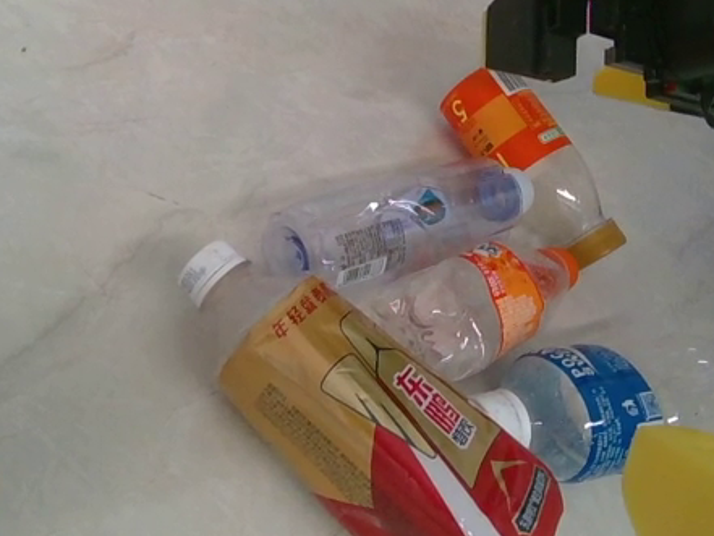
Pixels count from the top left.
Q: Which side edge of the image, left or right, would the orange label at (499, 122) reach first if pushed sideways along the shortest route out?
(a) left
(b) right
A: (b) right
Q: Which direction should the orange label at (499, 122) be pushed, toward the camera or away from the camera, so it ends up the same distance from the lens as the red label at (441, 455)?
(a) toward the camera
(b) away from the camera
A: (a) toward the camera
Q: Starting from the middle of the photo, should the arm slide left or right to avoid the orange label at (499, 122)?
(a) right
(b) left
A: (b) left
